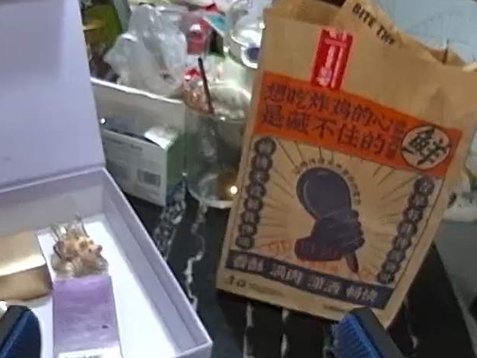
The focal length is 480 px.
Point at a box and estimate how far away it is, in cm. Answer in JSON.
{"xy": [142, 124], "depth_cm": 48.0}
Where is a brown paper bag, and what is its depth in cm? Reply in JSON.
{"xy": [360, 127], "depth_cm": 28.7}
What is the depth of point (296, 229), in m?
0.34
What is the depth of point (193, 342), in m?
0.32
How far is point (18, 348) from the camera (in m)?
0.10
